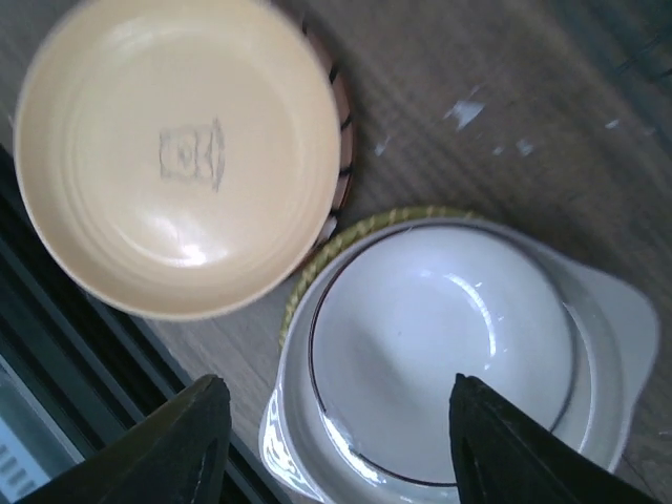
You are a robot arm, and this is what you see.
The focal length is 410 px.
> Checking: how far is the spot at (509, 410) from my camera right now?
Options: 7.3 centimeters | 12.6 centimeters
7.3 centimeters
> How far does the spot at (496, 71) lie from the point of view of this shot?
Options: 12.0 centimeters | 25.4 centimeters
25.4 centimeters
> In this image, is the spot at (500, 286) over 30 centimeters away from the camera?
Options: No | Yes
No
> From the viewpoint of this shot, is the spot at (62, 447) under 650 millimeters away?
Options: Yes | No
Yes
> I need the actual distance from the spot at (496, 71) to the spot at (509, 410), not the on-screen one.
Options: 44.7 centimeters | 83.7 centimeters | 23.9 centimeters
23.9 centimeters
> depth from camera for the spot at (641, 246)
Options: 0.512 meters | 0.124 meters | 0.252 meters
0.252 meters
